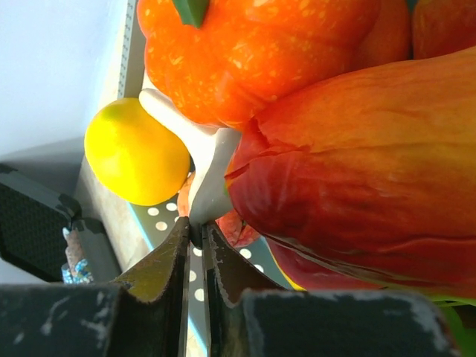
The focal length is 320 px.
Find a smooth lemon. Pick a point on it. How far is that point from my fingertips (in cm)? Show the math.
Where the fingertips would meet: at (197, 225), depth ≈ 14.9 cm
Smooth lemon: at (137, 154), depth ≈ 19.0 cm
Ahead = object depth - fingertip depth = 19.0 - 14.9 = 4.1 cm
Right of the fingertips ≈ -3.7 cm
Down from the fingertips ≈ -3.6 cm
Straight-line distance = sqrt(ahead^2 + right^2 + down^2) = sqrt(4.1^2 + (-3.7)^2 + (-3.6)^2) = 6.6 cm
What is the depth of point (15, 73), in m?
0.461
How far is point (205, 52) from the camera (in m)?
0.093
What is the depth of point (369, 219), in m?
0.062
